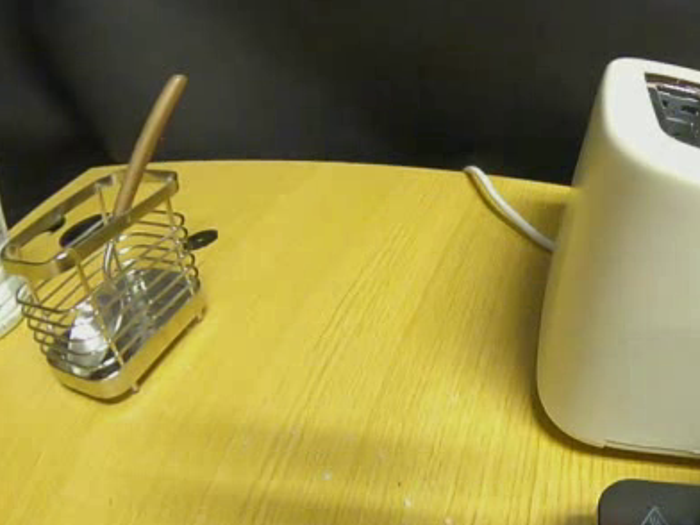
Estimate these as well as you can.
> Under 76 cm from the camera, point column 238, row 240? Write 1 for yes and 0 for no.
1
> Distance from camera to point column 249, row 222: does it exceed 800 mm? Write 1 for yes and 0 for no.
0
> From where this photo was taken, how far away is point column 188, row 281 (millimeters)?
348 mm
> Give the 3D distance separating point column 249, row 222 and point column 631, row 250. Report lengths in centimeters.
35.3 cm
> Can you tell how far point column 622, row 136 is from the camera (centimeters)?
17.3 cm
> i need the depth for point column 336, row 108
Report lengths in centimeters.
63.7 cm
